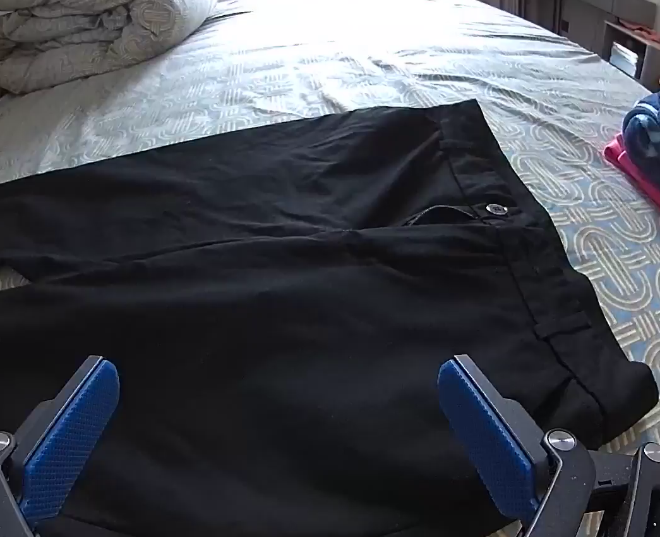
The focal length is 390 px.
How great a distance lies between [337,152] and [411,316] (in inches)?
7.31

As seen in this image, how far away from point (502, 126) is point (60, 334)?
0.484 metres

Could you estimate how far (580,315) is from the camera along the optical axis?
22.0cm

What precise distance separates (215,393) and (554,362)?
194 millimetres

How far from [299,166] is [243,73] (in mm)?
348

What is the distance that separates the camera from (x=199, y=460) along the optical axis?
0.569 ft

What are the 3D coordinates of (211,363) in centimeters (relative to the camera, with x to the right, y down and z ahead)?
(-6.6, 5.5, 21.1)

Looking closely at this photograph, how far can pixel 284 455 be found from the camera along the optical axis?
0.572 ft

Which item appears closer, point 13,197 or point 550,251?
point 550,251

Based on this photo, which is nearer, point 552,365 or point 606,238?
point 552,365

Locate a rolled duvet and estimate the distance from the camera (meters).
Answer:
(87, 11), 0.642 meters

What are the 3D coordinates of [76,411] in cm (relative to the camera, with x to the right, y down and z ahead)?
(-6.3, 3.8, 7.9)

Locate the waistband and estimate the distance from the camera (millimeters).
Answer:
(523, 245), 259 millimeters

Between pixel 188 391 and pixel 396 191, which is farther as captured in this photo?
pixel 396 191

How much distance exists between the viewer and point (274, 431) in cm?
18.4

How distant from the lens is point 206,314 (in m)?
0.229

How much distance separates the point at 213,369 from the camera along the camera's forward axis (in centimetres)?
20.9

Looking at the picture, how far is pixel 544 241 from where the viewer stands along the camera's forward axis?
26.3 centimetres

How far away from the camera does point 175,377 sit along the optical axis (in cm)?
20.6
